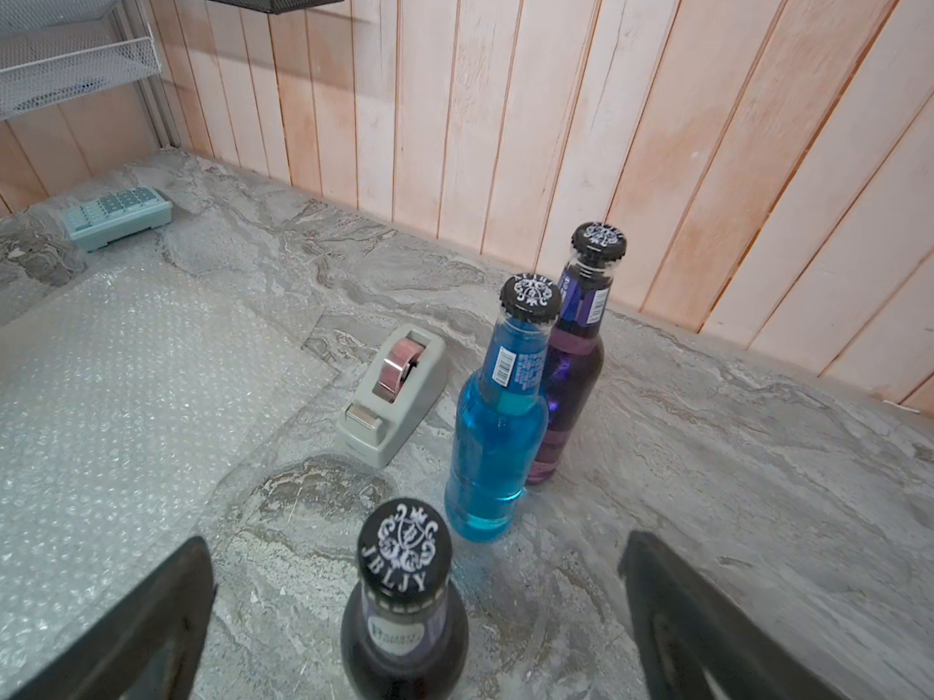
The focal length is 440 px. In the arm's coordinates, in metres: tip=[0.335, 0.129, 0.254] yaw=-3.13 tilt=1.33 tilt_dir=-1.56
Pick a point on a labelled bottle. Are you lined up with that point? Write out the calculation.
Labelled bottle: pixel (403, 644)
Going straight down, the gripper lands at: (424, 630)
Gap right in the picture ≈ -0.006 m
Gap up in the picture ≈ 0.002 m
Picture right, in the arm's axes = (cos(yaw), sin(yaw)) = (cos(-3.13), sin(-3.13)) = (-1.000, -0.012)
Picture up, in the arm's axes = (-sin(yaw), cos(yaw)) = (0.012, -1.000)
Move = gap right * picture right + gap up * picture up = -0.006 * (-1.000, -0.012) + 0.002 * (0.012, -1.000) = (0.006, -0.002) m
Goal = tip + move = (0.335, 0.129) + (0.006, -0.002) = (0.341, 0.127) m
Length of the move = sqrt(0.006^2 + (-0.002)^2) = 0.006 m
Lined up (within 0.02 m)? 0.006 < 0.02, so yes
